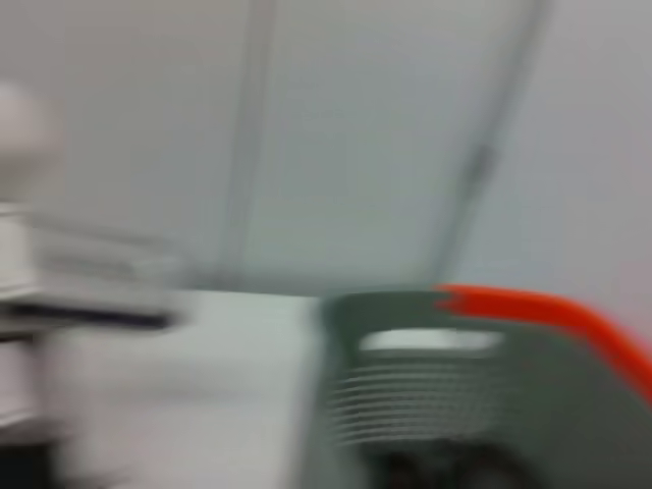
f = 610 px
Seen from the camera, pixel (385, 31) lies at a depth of 59cm.
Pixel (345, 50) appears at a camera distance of 60cm.
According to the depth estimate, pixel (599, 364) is 47cm from the camera.
